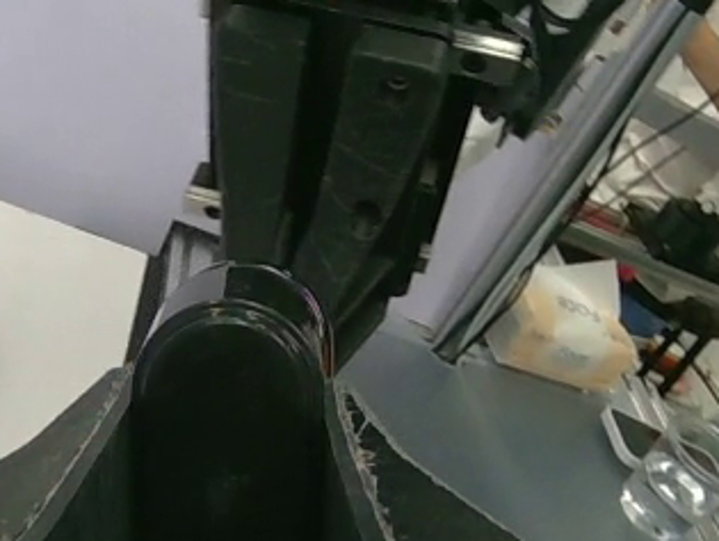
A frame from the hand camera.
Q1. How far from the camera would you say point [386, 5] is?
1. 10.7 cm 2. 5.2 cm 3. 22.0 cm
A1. 3. 22.0 cm

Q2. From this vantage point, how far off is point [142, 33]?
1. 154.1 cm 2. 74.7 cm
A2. 2. 74.7 cm

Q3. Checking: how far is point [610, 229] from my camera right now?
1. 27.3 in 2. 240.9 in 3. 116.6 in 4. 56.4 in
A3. 4. 56.4 in

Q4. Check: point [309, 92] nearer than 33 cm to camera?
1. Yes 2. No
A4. 1. Yes

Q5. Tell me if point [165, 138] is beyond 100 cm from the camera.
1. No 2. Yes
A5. 1. No

